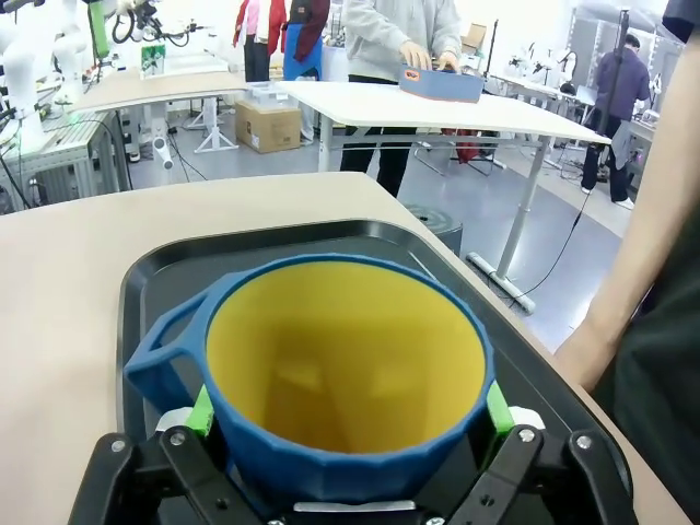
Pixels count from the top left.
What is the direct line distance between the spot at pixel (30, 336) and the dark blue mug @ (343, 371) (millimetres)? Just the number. 253
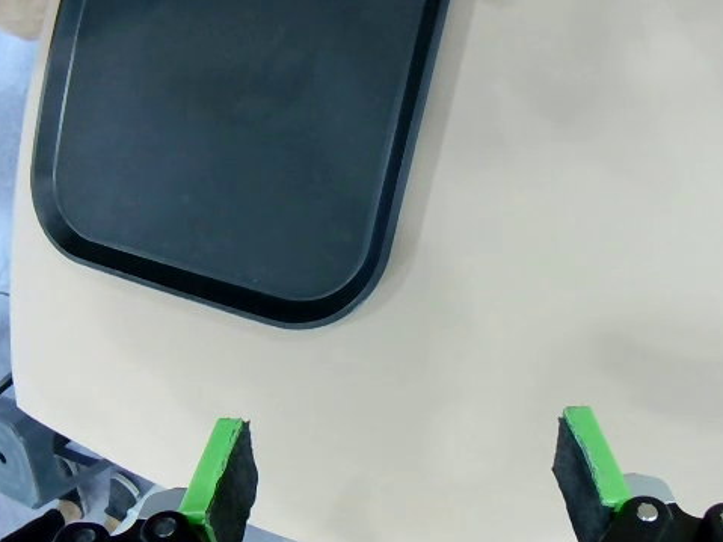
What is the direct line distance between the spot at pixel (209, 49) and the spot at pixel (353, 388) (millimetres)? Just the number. 227
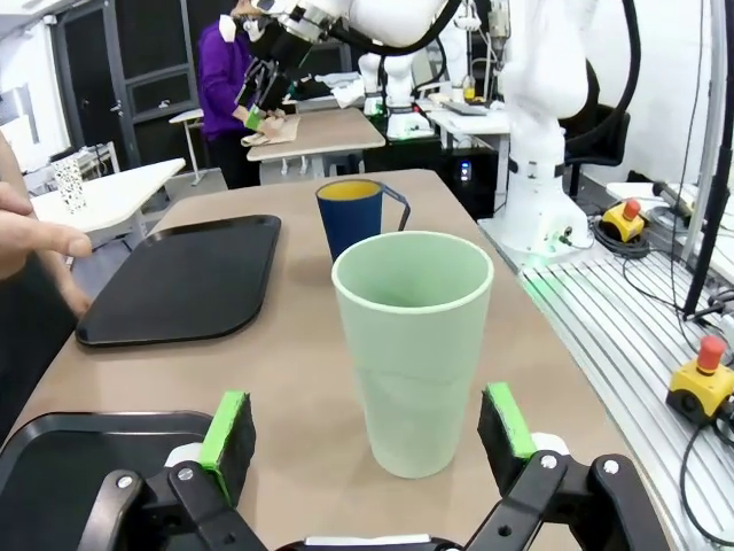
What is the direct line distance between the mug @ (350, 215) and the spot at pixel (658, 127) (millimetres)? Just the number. 2969
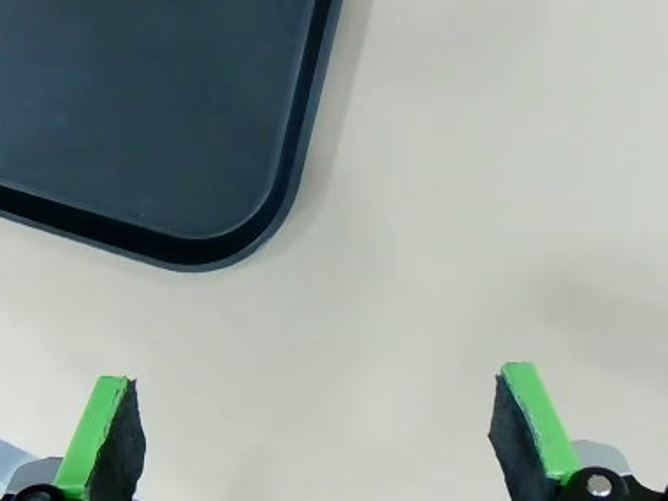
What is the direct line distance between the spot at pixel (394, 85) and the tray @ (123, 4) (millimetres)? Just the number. 142
